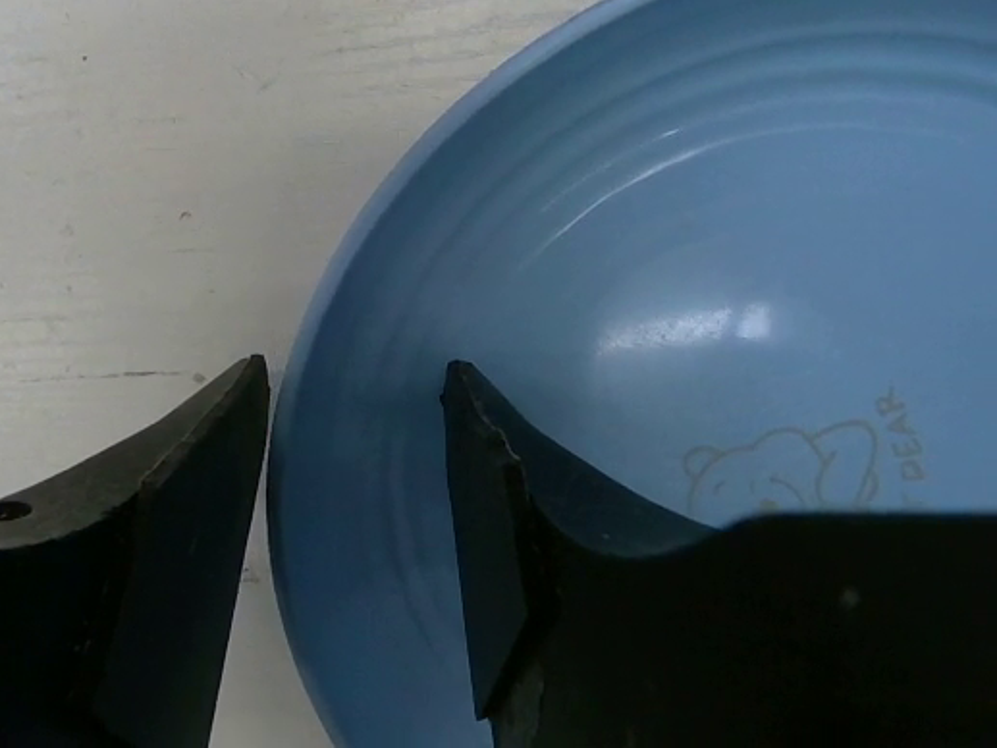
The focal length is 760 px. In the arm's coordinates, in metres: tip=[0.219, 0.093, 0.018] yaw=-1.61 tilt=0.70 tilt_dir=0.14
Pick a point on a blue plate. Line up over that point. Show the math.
Blue plate: at (704, 226)
Where the gripper would land: (354, 380)
Gap right in the picture ≈ 0.065 m
Gap up in the picture ≈ 0.032 m
Picture right, in the arm's axes = (cos(yaw), sin(yaw)) = (cos(-1.61), sin(-1.61)) = (-0.039, -0.999)
Picture up, in the arm's axes = (-sin(yaw), cos(yaw)) = (0.999, -0.039)
Move = gap right * picture right + gap up * picture up = 0.065 * (-0.039, -0.999) + 0.032 * (0.999, -0.039) = (0.029, -0.066) m
Target = tip + move = (0.219, 0.093) + (0.029, -0.066) = (0.248, 0.027) m
Distance to move = sqrt(0.029^2 + (-0.066)^2) = 0.072 m
Lined up to begin with (within 0.02 m)? 0.072 >= 0.02, so no
